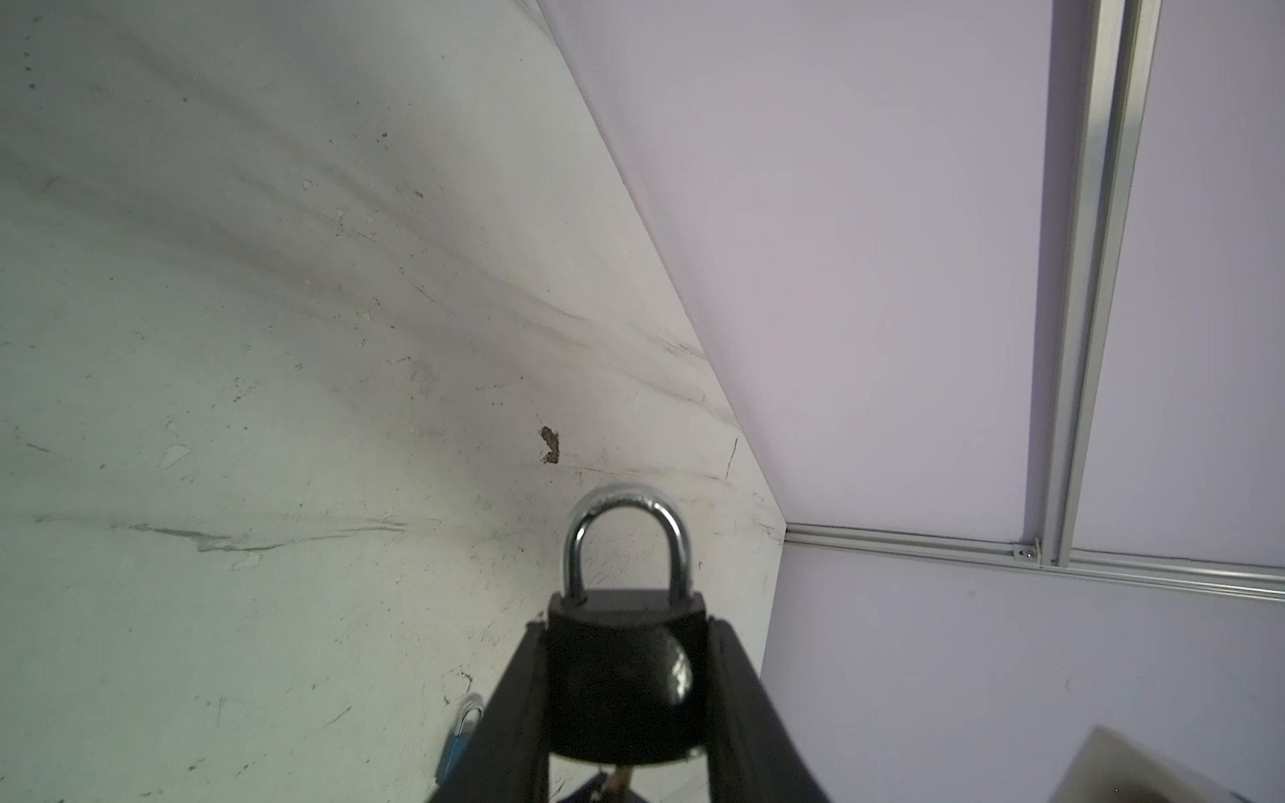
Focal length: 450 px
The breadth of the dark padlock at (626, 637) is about 3.1 cm.
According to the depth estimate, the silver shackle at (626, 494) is 8.8 cm from the camera.
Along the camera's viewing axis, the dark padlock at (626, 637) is 8.4 cm out.
